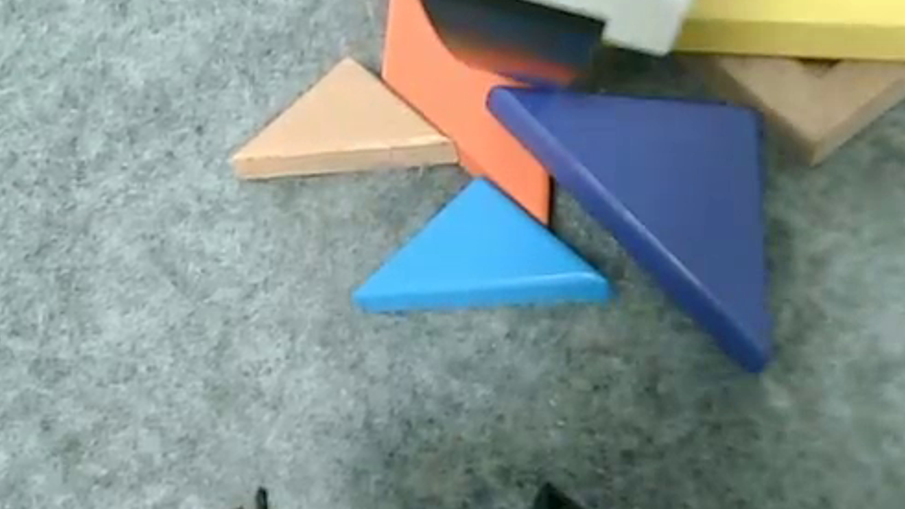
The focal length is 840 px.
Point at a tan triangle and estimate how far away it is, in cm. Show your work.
Position in the image: (347, 124)
Edge pixels: (337, 65), (345, 170)
Apparent span = √((345 − 337)² + (170 − 65)²) = 105 px
Real span ≈ 2.1 cm
Distance = focal length × real span ÷ apparent span = 840 × 2.1 ÷ 105 = 16.8 cm
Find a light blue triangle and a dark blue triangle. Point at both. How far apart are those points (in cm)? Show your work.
Light blue triangle: pixel (483, 253), depth ≈ 14.5 cm
Dark blue triangle: pixel (668, 170), depth ≈ 13.3 cm
Offset in the image plane ≈ 2.9 cm
Depth offset = 14.5 − 13.3 = 1.2 cm
Straight-line distance = √(offset in the image plane² + depth offset²) = √(2.9² + 1.2²) = 3.1 cm
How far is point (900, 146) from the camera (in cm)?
13.4
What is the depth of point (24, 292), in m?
0.179
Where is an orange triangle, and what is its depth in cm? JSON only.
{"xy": [437, 85], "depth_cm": 15.8}
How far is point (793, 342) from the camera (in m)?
0.132
